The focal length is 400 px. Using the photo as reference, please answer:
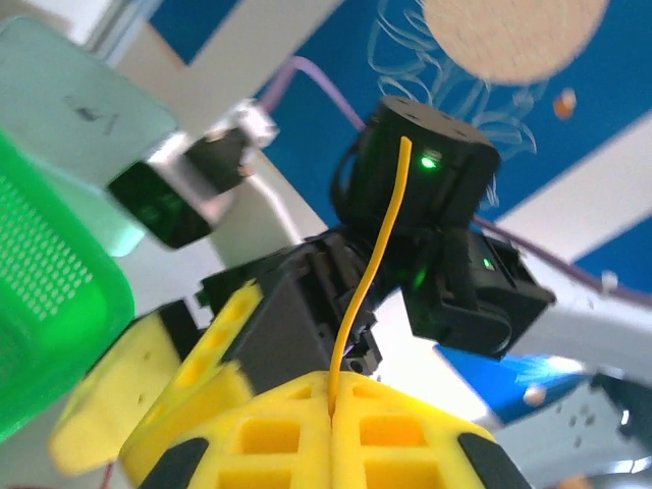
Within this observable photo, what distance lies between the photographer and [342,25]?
0.60 metres

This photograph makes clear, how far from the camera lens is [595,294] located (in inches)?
11.04

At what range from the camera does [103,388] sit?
0.510 feet

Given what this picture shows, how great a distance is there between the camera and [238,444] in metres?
0.06

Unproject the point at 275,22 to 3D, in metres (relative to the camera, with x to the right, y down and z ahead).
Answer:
(-0.079, -0.343, 0.617)

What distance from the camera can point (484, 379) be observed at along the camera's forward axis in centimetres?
74.2

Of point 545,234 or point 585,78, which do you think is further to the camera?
point 545,234

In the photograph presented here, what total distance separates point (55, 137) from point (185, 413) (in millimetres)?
413

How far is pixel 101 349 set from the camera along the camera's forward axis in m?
0.30

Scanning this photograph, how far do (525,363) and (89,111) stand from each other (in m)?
0.78

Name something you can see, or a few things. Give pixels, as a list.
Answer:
- orange wire (375, 256)

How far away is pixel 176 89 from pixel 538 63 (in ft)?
1.87

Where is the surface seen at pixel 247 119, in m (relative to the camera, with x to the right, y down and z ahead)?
(-0.034, -0.053, 0.172)

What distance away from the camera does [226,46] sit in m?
0.64

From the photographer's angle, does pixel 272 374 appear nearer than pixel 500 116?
Yes

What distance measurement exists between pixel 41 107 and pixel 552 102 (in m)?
0.65

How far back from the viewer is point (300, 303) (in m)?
0.13
